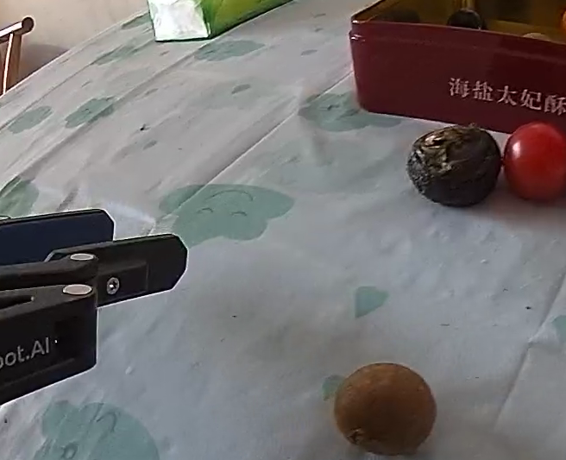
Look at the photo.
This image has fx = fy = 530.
<question>what depth is the spot at (13, 252) at
(in metres) Round it. Return JSON.</question>
<answer>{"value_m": 0.18}</answer>
<question>Length of the straight line joining the spot at (13, 252) and the spot at (246, 387)? (in metres) Round it. Return JSON.</question>
<answer>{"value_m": 0.10}</answer>
<question>how far apart the spot at (252, 36) and the spot at (218, 360)
(in metres) Round it. Return JSON.</question>
<answer>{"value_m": 0.35}</answer>
<question>When you look at this photo, can you tell me which of the two, the spot at (252, 36) or the spot at (218, 360), is positioned farther away from the camera that took it? Return JSON.</question>
<answer>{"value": "spot at (252, 36)"}</answer>
<question>Is the spot at (246, 387) more distant from the camera than 0.25 meters? Return JSON.</question>
<answer>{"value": false}</answer>
<question>Work out how far the spot at (193, 106) is from the camera's viewpoint. (in metres) Round it. Return JSON.</question>
<answer>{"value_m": 0.35}</answer>
